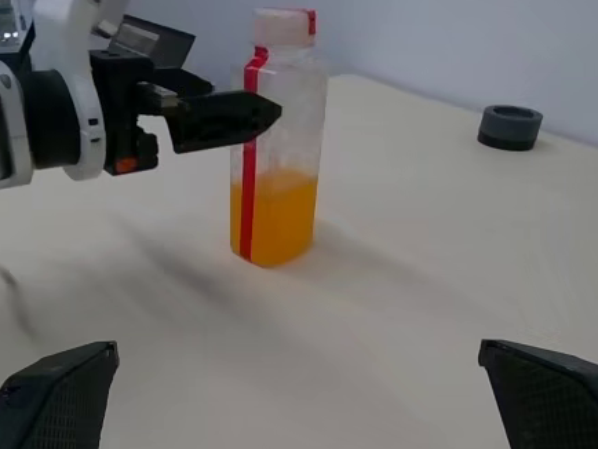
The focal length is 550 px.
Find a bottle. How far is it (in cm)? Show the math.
Position in the image: (272, 139)
Opposite edges: (265, 266), (290, 10)
Apparent size = √((290 − 265)² + (266 − 10)²) = 257 px
Real size ≈ 16.5 cm
Distance = focal length × real size ÷ apparent size = 550 × 16.5 ÷ 257 = 35.3 cm
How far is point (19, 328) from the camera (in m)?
0.330
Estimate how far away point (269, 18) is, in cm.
31.9
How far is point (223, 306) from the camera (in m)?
0.356
